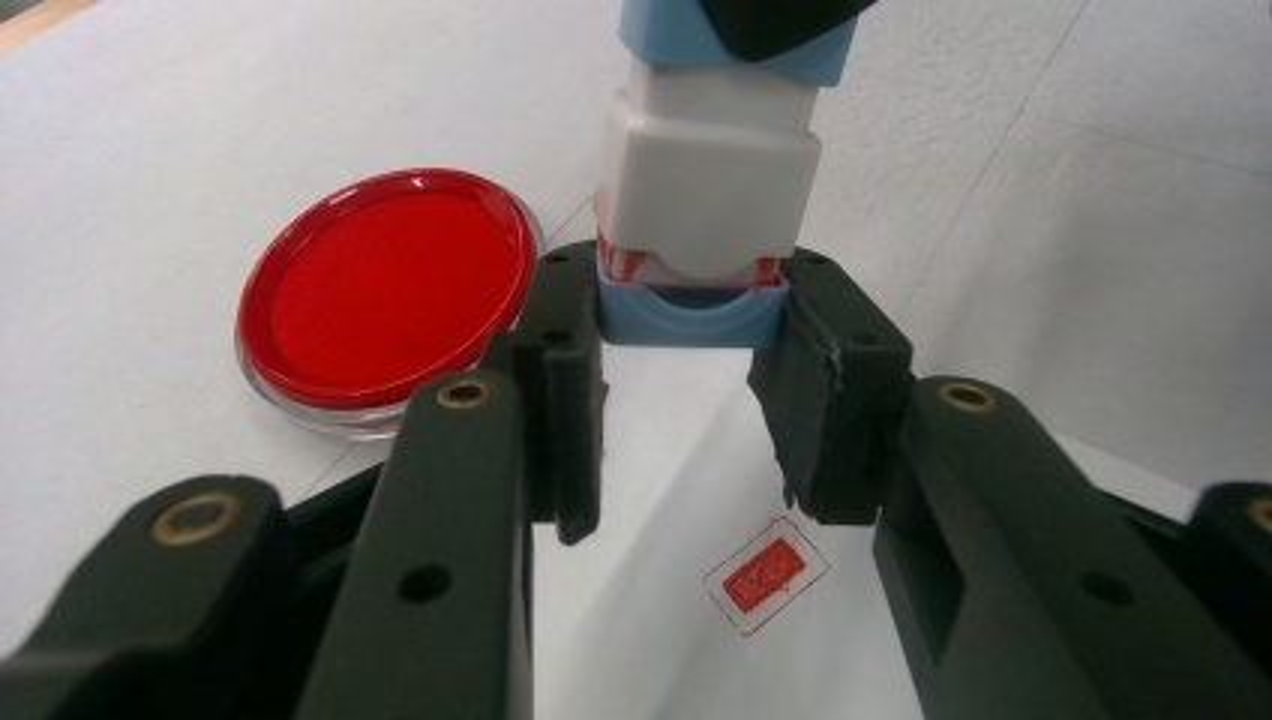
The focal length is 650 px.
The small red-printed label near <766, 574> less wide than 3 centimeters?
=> Yes
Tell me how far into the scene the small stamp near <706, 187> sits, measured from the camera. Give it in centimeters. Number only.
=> 9.0
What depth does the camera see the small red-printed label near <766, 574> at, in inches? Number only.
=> 4.9
